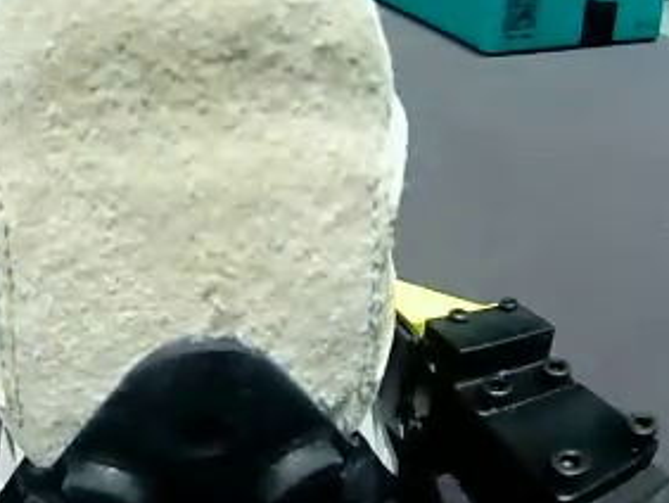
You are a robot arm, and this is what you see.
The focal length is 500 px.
Question: Say the depth of the fleecy shoe located at (x=176, y=153). [centimeters] A rough figure will do.
Answer: 6 cm.

Question: How far from the camera would you say the spot at (x=221, y=209) is? [centimeters] A rough figure will do.
Answer: 6 cm or so.

Question: What is the depth value of the spot at (x=551, y=58)? [centimeters] A rough figure will do.
Answer: Depth: 39 cm.

